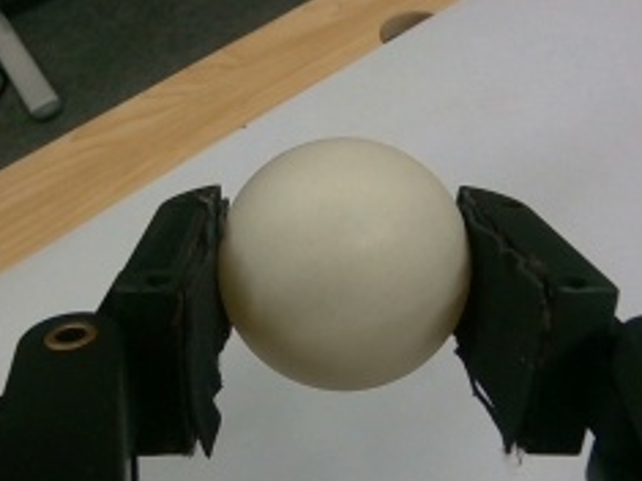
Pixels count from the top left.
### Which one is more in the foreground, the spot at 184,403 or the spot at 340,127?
The spot at 184,403.

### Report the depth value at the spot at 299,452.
Approx. 0.238 m.

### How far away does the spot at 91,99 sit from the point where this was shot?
Approx. 1.326 m.

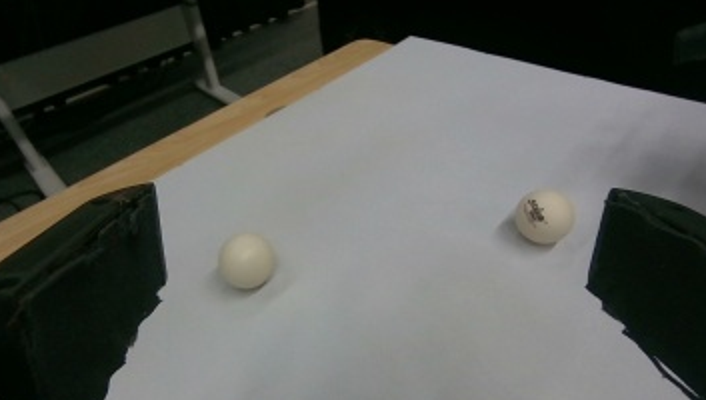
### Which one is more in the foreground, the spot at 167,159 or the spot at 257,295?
The spot at 257,295.

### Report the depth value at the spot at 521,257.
Approx. 0.326 m.

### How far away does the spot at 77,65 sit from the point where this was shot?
Approx. 1.506 m.

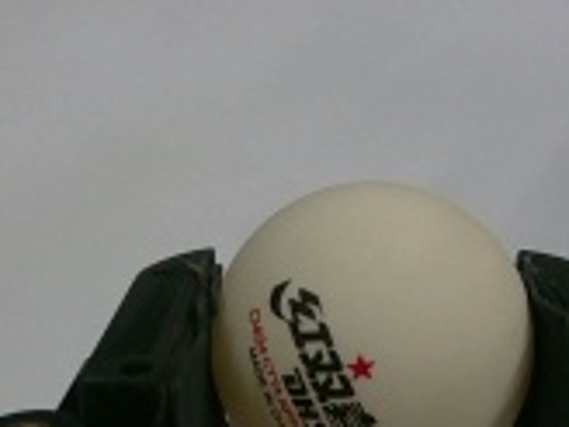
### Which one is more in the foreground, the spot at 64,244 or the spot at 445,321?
The spot at 445,321.

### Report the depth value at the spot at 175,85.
Approx. 0.331 m.

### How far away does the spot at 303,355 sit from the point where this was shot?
Approx. 0.072 m.

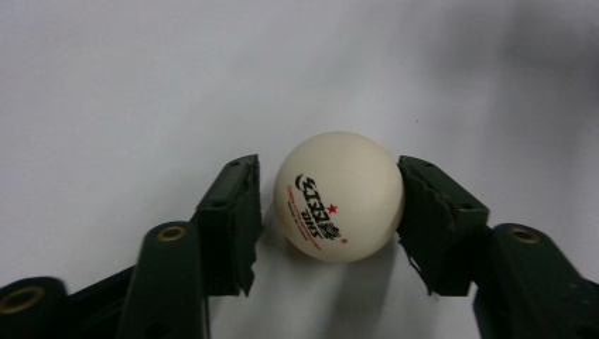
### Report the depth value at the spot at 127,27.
Approx. 0.164 m.

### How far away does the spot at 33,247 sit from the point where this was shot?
Approx. 0.104 m.

